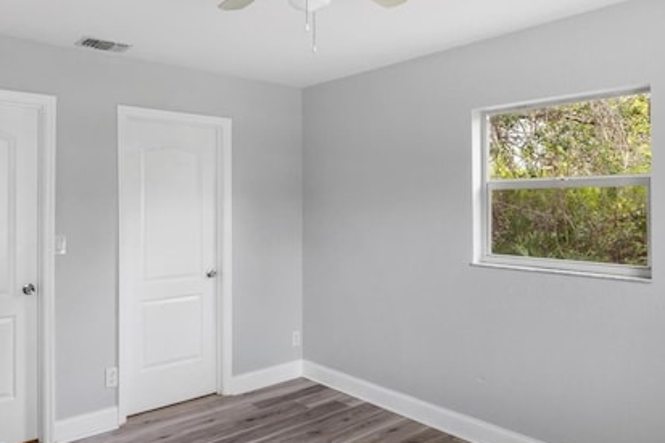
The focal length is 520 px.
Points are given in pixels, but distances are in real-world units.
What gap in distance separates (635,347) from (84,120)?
10.8 feet

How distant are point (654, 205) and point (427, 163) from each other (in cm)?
128

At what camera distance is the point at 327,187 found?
421 cm

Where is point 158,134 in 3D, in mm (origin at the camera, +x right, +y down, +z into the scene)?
(-1234, -615, 3548)

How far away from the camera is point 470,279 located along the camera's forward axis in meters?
3.35

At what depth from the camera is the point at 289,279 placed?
4370 mm

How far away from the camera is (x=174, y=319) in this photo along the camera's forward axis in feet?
12.1

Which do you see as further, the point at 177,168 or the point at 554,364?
the point at 177,168

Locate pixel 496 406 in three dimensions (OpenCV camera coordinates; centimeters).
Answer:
(95, 109, 325)

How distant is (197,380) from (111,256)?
1196 mm

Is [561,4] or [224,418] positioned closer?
[561,4]

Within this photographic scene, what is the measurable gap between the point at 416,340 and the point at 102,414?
2.13m

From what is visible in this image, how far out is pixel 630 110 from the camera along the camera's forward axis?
2851mm

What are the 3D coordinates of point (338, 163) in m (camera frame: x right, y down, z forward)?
(0.03, -0.46, 4.11)

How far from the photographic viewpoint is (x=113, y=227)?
128 inches

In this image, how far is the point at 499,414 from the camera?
324cm

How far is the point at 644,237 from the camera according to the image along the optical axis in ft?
9.22

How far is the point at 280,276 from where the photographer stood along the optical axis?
430 centimetres

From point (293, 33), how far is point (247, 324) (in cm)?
224

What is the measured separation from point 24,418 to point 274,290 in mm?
1991

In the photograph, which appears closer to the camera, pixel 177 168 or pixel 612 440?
pixel 612 440
